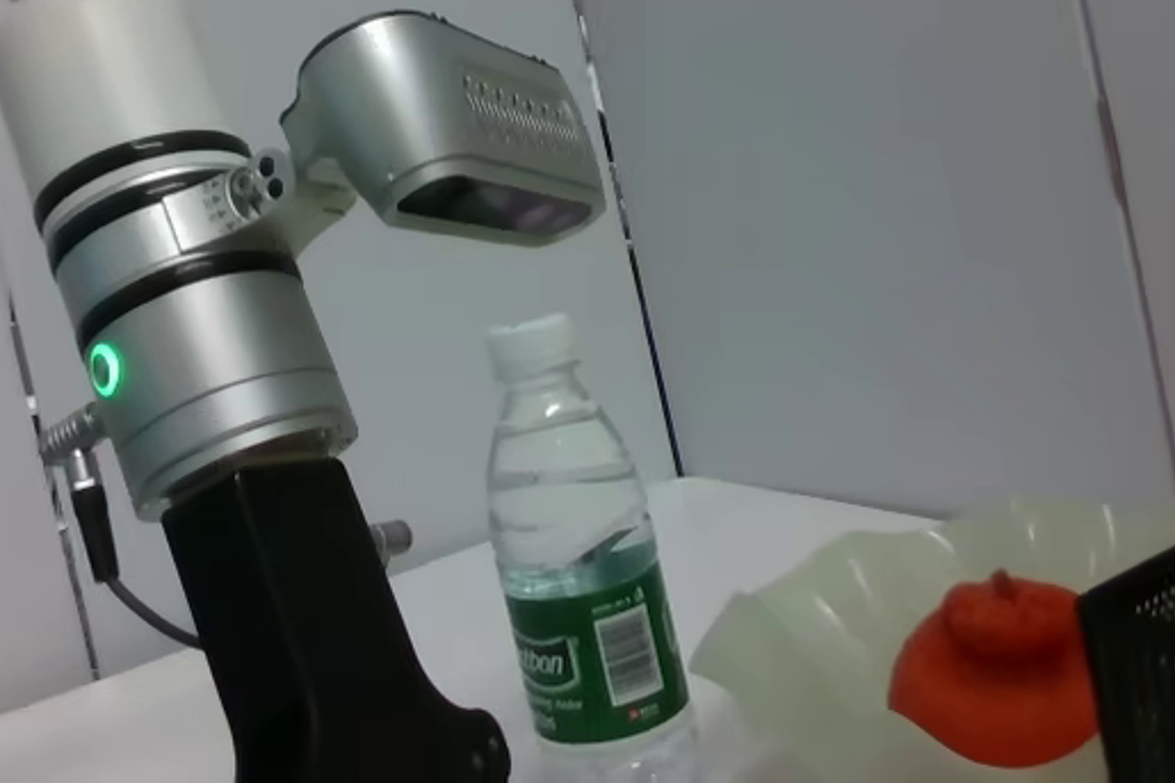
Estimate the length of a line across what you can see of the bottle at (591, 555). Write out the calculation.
Actual size ≈ 5.8 cm
Edge pixels: (500, 576), (653, 542)
Size in the image = sqrt((653 - 500)^2 + (576 - 542)^2) = 157 px
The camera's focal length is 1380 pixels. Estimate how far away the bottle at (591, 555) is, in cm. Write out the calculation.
Distance = focal length * actual size / size in the image = 1380 * 5.8 / 157 = 51.0 cm
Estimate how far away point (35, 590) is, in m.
0.821
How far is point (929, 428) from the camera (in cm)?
75.1
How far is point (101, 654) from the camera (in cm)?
83.3
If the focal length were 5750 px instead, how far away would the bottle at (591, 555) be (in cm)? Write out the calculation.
Distance = focal length * actual size / size in the image = 5750 * 5.8 / 157 = 212.4 cm
